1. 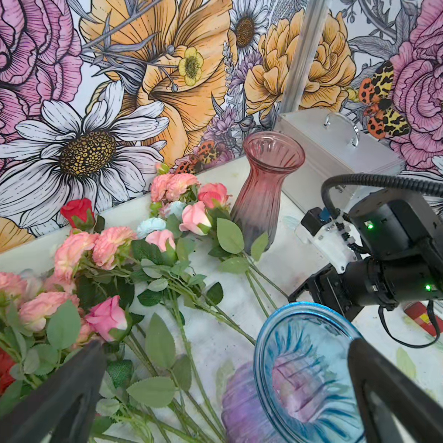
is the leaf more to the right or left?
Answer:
left
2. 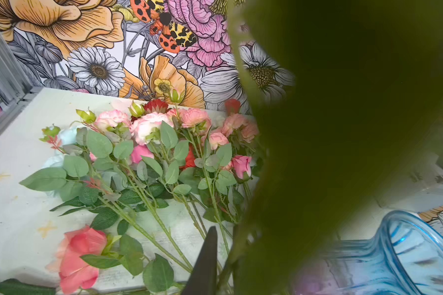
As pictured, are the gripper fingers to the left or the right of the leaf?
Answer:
right
